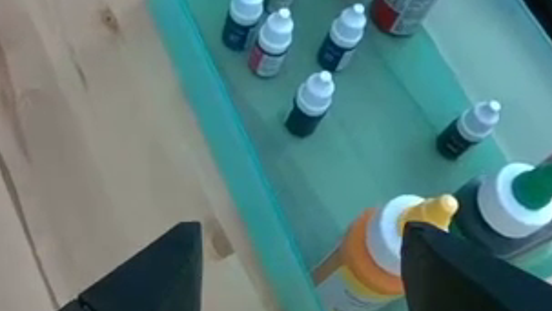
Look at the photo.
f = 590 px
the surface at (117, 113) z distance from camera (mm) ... 313
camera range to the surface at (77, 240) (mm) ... 278
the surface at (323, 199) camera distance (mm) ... 318
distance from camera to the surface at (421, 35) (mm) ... 388
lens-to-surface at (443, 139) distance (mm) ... 342
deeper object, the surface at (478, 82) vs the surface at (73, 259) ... surface at (478, 82)
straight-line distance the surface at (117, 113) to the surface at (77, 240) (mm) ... 72
